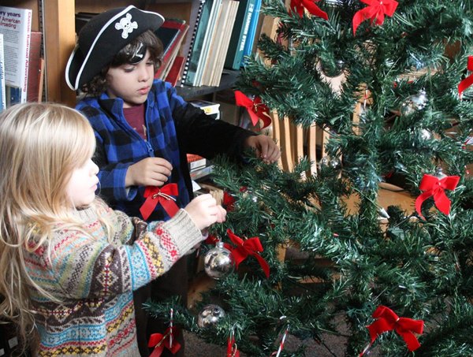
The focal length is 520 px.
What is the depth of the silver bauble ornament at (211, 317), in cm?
97.9
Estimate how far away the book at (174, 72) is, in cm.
163.9
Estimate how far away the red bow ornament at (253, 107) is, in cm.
99.0
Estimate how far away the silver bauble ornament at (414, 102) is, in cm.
85.1
